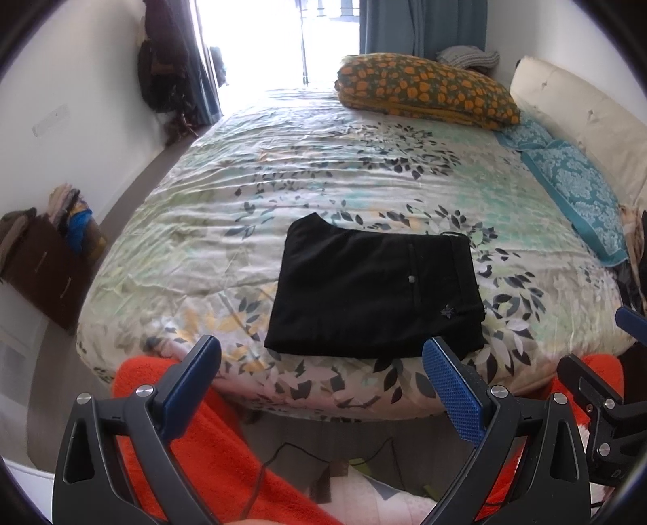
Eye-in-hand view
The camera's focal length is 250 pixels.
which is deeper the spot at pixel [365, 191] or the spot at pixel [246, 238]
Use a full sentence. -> Of the two, the spot at pixel [365, 191] and the spot at pixel [246, 238], the farther is the spot at pixel [365, 191].
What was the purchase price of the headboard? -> The photo cannot show that.
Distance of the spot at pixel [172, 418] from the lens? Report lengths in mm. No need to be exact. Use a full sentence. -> In camera coordinates, the spot at pixel [172, 418] has a depth of 62 mm.
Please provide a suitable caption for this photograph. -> A folded black garment rests on a bed before a pair of grippers.
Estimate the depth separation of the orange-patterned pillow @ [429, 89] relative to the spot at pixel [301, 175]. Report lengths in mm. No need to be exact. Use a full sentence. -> The distance from the camera to the orange-patterned pillow @ [429, 89] exceeds that to the spot at pixel [301, 175] by 182 mm.
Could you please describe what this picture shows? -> The picture shows a bedroom in which a folded black garment lies on a bed with a leaf-patterned cover and several pillows, while dark grippers with blue pads extend into the foreground.
